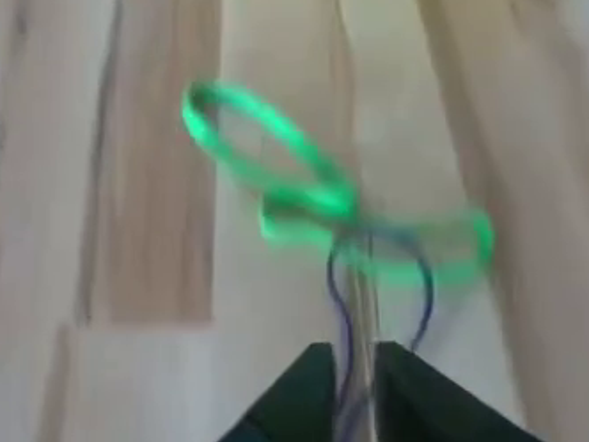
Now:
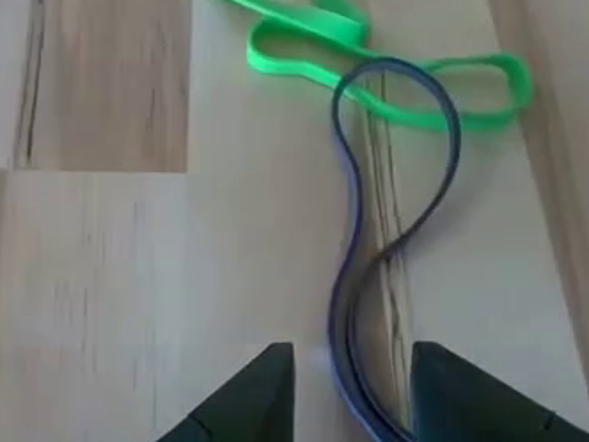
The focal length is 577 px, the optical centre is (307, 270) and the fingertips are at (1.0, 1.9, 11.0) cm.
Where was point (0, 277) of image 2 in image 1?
[66, 415]
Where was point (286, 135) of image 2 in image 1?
[291, 289]
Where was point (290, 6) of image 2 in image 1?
[296, 179]
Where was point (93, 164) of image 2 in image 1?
[138, 318]
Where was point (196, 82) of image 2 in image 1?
[218, 247]
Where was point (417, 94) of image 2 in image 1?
[399, 250]
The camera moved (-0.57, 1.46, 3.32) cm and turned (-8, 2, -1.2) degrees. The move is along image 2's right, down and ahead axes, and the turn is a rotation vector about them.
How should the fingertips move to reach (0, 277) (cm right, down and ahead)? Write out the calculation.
Same point in image 1: (66, 415)
Lens distortion: small
Corrected for the turn = (66, 415) rotated by (8, -2, 1.2) degrees = (46, 328)
Shift in y = 328 - 277 = 51 px
Pixels from centre = 328 - 270 = 58 px
Depth = (focal length × move down - pixels from centre × move ahead) / shift = (577 × 1.46 - 58 × 3.32) / 51 = (842.42 - 192.56) / 51 = 649.86 / 51 = 12.7 cm
Right of the camera = (x - centre x) × depth / focal length = (0 - 307) × 12.7 / 577 = -6.8 cm
Down from the camera = (y - centre y) × depth / focal length = (277 - 270) × 12.7 / 577 = 0.2 cm
Offset = (right, down, depth) - fingertips = (-6.8, 0.2, 12.7) - (1.0, 1.9, 11.0) = (-7.8, -1.7, 1.7) cm
Between the fingers? no
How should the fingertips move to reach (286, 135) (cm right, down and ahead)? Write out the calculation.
Same point in image 1: (291, 289)
Lens distortion: small
Corrected for the turn = (291, 289) rotated by (8, -2, 1.2) degrees = (271, 208)
Shift in y = 208 - 135 = 73 px
Pixels from centre = 208 - 270 = -62 px
Depth = (focal length × move down - pixels from centre × move ahead) / shift = (577 × 1.46 - (-62) × 3.32) / 73 = (842.42 - (-205.84)) / 73 = 1048.26 / 73 = 14.4 cm
Right of the camera = (x - centre x) × depth / focal length = (286 - 307) × 14.4 / 577 = -0.5 cm
Down from the camera = (y - centre y) × depth / focal length = (135 - 270) × 14.4 / 577 = -3.4 cm
Offset = (right, down, depth) - fingertips = (-0.5, -3.4, 14.4) - (1.0, 1.9, 11.0) = (-1.5, -5.3, 3.4) cm
Between the fingers? no
